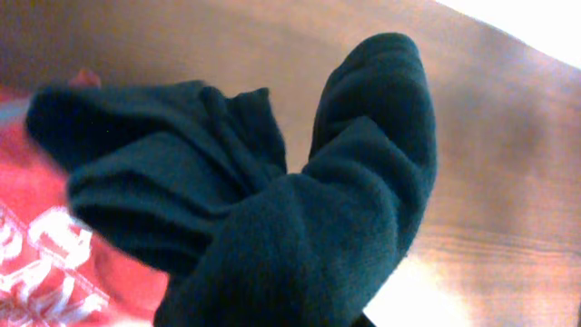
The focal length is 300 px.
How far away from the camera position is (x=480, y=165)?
19.28 inches

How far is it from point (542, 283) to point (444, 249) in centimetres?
25.5

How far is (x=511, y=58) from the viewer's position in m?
0.559

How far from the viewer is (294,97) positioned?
361 millimetres

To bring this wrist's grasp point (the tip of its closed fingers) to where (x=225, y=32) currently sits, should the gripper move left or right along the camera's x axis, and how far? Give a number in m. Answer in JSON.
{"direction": "left", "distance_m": 0.074}

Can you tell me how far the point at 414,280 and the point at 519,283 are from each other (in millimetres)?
241

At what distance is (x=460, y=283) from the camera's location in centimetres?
44.2

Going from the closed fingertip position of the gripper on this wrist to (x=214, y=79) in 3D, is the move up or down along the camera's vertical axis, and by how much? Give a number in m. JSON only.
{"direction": "up", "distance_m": 0.127}

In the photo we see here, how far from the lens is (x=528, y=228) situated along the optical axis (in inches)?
20.66

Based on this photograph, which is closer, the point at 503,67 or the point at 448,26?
the point at 448,26

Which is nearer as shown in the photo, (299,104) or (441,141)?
(299,104)

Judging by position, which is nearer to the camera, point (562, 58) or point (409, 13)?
point (409, 13)

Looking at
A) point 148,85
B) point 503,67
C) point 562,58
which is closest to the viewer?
point 148,85

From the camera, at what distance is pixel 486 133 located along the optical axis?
50.4cm

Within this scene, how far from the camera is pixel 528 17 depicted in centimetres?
52.4

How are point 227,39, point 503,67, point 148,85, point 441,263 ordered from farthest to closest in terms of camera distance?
point 503,67 > point 441,263 > point 227,39 > point 148,85

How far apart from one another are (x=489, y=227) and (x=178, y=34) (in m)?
0.537

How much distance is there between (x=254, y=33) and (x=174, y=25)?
89 millimetres

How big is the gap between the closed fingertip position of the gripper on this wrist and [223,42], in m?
0.303

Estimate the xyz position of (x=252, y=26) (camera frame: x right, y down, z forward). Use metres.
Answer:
(-0.046, -0.164, 0.349)

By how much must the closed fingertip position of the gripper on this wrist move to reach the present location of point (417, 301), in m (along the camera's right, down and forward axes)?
(0.175, 0.155, 0.310)

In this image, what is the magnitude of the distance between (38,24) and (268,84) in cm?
22.1

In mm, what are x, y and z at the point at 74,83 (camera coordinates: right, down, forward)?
(-200, -75, 269)

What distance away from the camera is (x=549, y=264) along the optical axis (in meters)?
0.538

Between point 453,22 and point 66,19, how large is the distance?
548 millimetres

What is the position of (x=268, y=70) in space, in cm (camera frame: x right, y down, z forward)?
(-2.8, -11.2, 35.1)

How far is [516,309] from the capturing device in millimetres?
487
